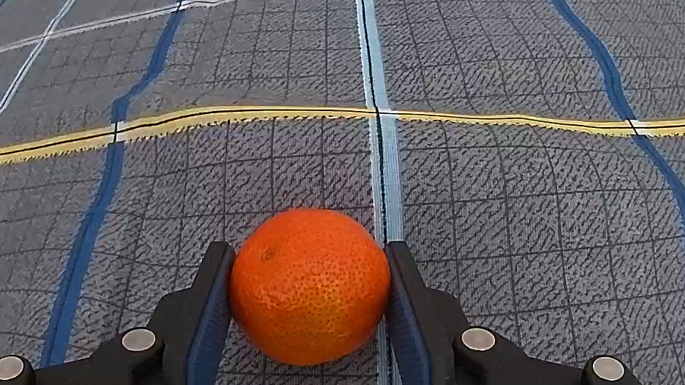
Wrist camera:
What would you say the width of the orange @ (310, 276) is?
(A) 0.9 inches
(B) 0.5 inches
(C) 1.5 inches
(C)
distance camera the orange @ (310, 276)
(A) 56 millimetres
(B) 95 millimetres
(B)
